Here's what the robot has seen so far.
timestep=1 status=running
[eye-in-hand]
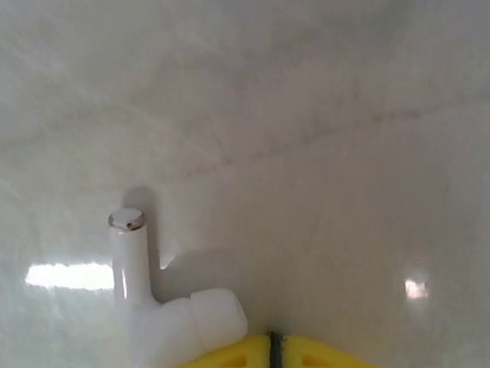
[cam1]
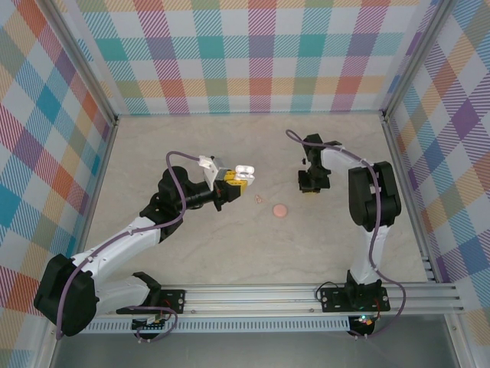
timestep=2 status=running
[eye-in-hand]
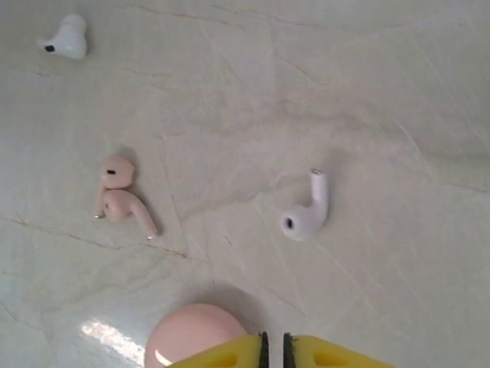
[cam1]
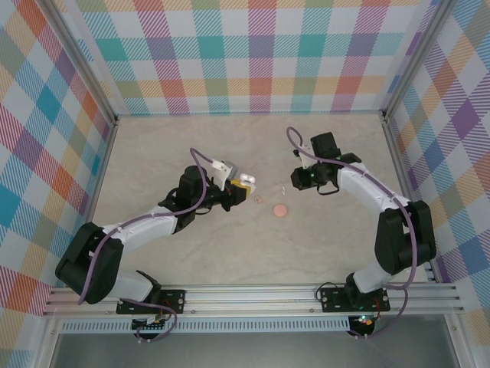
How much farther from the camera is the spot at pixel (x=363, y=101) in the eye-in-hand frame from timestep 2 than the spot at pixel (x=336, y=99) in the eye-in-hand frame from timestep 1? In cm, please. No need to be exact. 12 cm
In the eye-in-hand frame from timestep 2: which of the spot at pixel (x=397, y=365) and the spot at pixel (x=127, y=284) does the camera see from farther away the spot at pixel (x=127, y=284)
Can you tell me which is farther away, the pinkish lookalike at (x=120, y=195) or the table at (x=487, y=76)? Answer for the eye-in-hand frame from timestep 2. the pinkish lookalike
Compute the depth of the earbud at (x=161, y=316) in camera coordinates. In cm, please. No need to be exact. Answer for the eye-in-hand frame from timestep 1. ~9 cm
